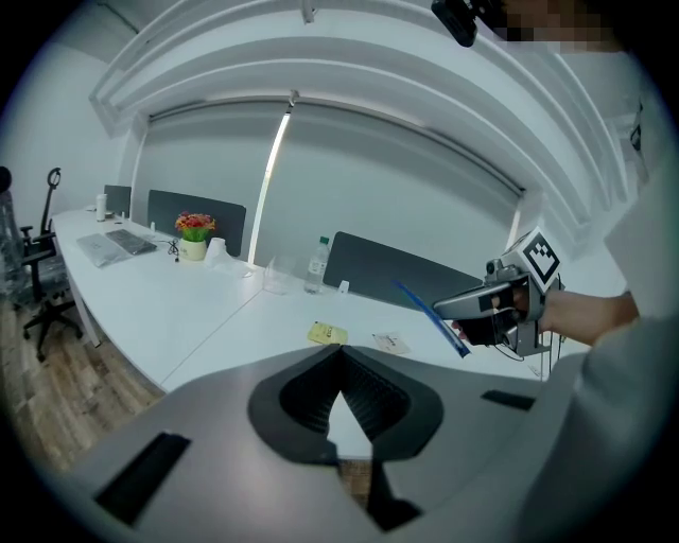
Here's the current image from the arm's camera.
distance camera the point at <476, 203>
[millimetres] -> About 833 mm from the camera.
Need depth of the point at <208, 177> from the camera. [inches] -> 33.8 in from the camera.
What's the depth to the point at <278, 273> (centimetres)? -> Around 53.5 cm.
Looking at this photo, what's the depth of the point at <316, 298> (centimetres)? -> Close to 58.6 cm.
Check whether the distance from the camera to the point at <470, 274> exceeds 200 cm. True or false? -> false
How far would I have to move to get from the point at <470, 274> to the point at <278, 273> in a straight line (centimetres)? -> About 120.9 cm.
